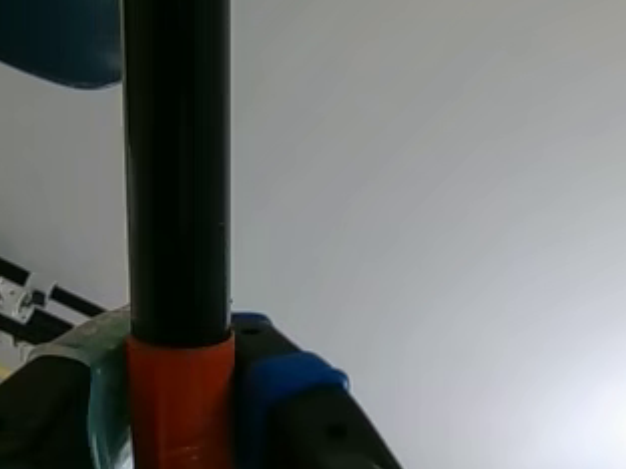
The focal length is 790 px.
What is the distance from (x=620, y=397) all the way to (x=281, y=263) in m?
0.694

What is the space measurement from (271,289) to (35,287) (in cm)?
68.0

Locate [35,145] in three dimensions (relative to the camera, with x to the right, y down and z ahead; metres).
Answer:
(-0.525, -0.168, 1.476)

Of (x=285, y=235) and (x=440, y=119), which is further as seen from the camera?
(x=285, y=235)

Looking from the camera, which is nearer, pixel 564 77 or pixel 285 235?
pixel 564 77

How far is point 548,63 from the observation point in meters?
1.109

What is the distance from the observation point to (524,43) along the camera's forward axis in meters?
1.098

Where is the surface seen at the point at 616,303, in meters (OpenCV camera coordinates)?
(0.512, 0.119, 1.351)

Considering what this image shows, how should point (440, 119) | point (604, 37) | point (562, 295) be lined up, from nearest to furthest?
point (604, 37), point (440, 119), point (562, 295)

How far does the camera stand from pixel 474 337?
4.949 ft

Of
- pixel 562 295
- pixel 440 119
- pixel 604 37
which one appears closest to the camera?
pixel 604 37

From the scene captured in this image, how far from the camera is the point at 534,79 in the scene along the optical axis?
1.130 m

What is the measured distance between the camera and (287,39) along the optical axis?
119.1cm

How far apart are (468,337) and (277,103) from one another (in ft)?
1.928

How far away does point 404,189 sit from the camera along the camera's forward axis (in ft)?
4.333

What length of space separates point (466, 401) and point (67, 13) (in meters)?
1.164

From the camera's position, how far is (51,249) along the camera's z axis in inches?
66.06

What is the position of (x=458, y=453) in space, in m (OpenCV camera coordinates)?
(0.333, 0.506, 1.787)

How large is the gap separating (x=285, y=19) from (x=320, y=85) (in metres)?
0.115

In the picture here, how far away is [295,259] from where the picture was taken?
151.4 centimetres

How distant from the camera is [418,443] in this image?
71.03 inches

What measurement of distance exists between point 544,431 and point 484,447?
6.19 inches

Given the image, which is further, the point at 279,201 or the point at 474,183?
the point at 279,201
